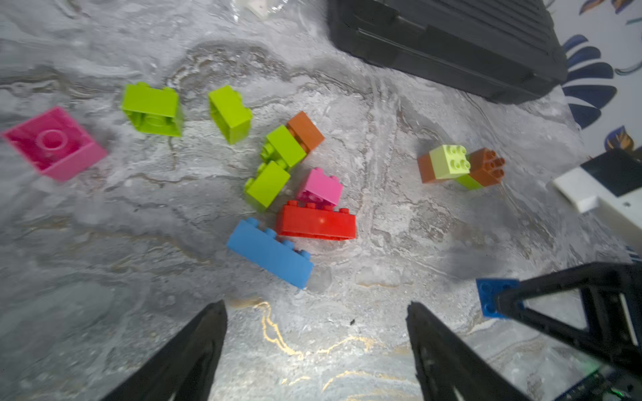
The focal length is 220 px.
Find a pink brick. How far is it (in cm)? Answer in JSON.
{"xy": [322, 189], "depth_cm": 18.9}
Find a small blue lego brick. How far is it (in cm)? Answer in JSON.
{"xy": [489, 286], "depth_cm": 21.8}
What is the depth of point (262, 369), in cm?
17.1
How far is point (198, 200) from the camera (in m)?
0.182
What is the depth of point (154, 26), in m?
0.202
